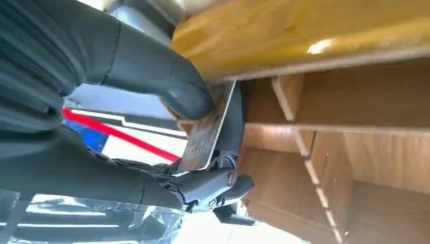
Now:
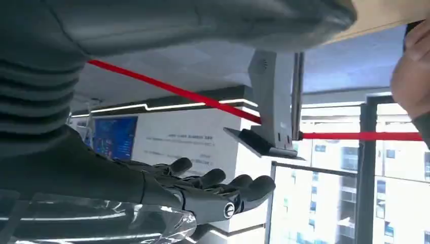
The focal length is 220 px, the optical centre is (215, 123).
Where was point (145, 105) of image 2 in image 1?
[122, 119]
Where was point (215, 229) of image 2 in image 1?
out of view
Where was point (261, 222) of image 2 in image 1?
out of view
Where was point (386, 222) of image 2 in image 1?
out of view
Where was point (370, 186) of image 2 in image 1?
out of view
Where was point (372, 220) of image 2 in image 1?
out of view
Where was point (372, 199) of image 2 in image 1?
out of view
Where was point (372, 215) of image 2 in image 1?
out of view
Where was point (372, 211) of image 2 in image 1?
out of view
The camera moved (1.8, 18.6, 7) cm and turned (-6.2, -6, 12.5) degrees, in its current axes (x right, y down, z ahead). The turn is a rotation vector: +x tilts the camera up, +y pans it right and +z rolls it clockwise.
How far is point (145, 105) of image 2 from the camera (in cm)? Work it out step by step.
Match in image 1: (122, 119)
Lens distortion: small
Without the rotation = (122, 119) rotated by (6.2, 6, -12.5) degrees = (146, 113)
Shift in y = 113 - 105 = 8 px, too small to triangulate
Depth by eye ≈ 499.7 cm
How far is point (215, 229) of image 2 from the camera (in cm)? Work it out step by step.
Match in image 1: out of view, so can't triangulate
Depth by eye ≈ 295.3 cm
